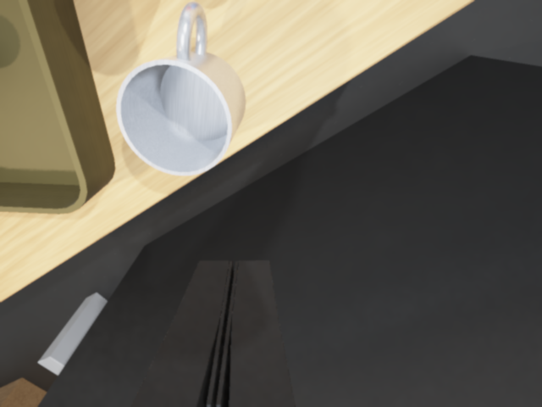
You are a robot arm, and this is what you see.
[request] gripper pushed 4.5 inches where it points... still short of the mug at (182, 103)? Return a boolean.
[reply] True
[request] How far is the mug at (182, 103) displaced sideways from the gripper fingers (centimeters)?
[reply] Left: 7.6 centimeters.
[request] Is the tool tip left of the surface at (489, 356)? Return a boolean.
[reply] True
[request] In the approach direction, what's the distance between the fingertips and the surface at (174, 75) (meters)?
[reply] Approximately 0.246 meters.
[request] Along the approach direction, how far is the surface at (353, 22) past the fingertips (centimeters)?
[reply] Approximately 24.0 centimeters.
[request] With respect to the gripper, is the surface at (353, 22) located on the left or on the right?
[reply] Right.
